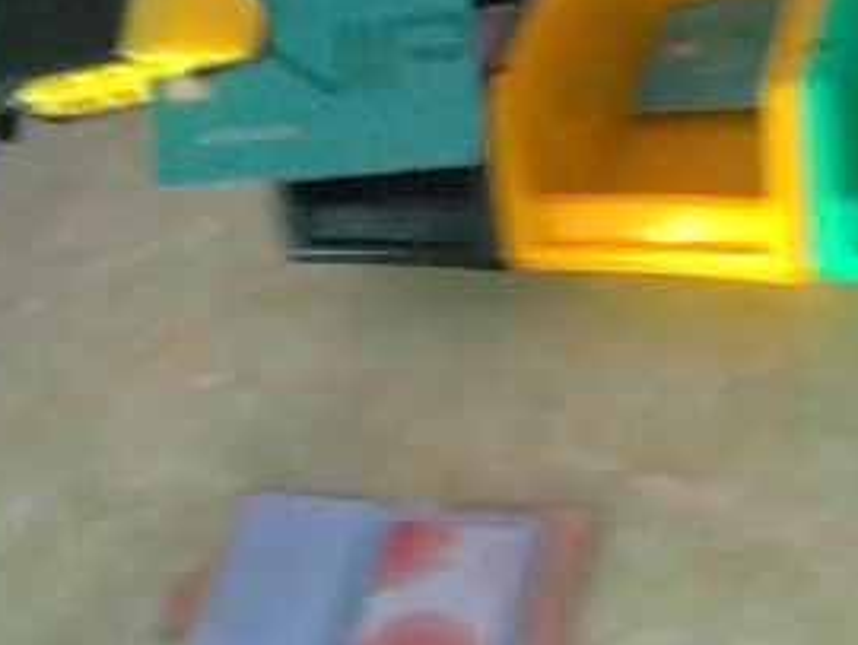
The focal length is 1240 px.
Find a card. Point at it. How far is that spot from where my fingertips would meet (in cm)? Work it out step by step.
Where the fingertips would meet: pixel (496, 626), depth ≈ 9.3 cm
Card: pixel (360, 84), depth ≈ 32.5 cm
Ahead = object depth - fingertip depth = 32.5 - 9.3 = 23.2 cm
Right of the fingertips ≈ -3.1 cm
Down from the fingertips ≈ -5.2 cm
Distance = √(ahead² + right² + down²) = √(23.2² + (-3.1)² + (-5.2)²) = 24.0 cm
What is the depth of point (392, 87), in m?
0.325
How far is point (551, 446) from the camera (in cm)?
45.2
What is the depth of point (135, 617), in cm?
49.2
